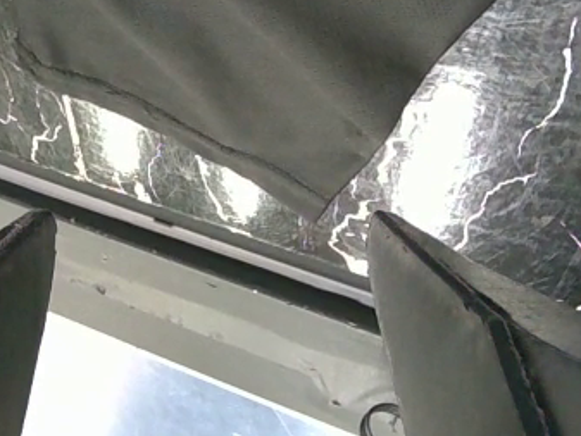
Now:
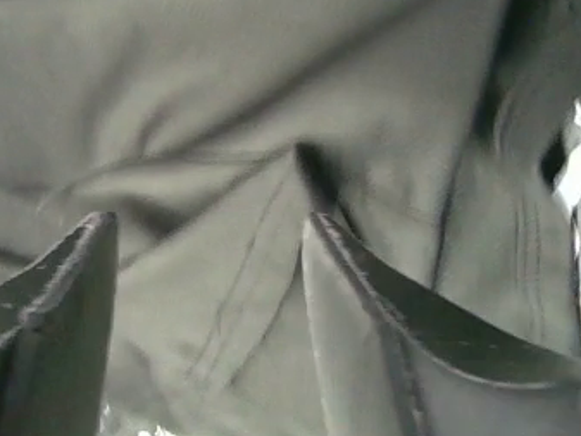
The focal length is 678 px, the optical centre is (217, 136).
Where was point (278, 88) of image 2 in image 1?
out of view
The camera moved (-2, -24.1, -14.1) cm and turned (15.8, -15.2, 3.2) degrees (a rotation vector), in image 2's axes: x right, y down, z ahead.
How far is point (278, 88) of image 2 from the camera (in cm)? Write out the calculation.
In image 1: out of view, so can't triangulate
Depth ≈ 19.9 cm
